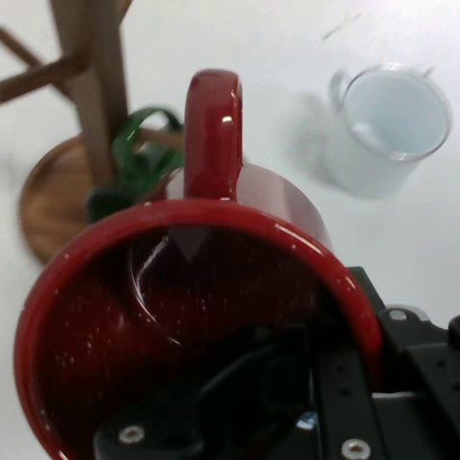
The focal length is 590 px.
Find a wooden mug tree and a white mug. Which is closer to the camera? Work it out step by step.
Wooden mug tree: pixel (87, 75), depth ≈ 27.7 cm
White mug: pixel (392, 121), depth ≈ 49.2 cm
Compare the depths: 27.7 < 49.2
Answer: wooden mug tree
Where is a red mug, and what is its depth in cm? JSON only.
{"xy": [124, 305], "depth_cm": 19.9}
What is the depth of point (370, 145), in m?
0.430
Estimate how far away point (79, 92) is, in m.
0.293
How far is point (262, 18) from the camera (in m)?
0.555
